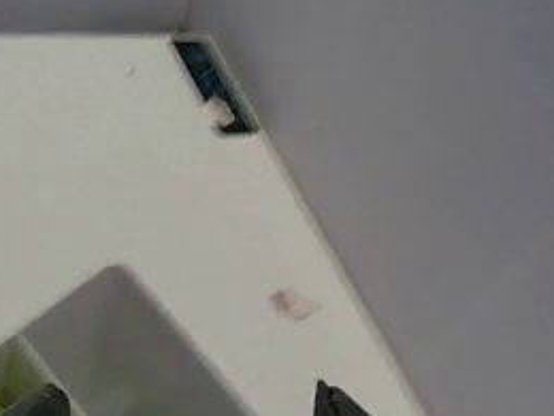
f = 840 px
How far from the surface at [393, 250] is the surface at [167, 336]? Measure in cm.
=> about 23.9 cm
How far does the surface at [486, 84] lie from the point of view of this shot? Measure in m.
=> about 0.471 m
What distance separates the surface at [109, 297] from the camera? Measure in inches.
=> about 13.7 in
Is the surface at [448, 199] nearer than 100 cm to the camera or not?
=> yes
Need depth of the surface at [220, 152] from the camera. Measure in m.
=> about 0.621 m
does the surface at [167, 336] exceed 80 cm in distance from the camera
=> no
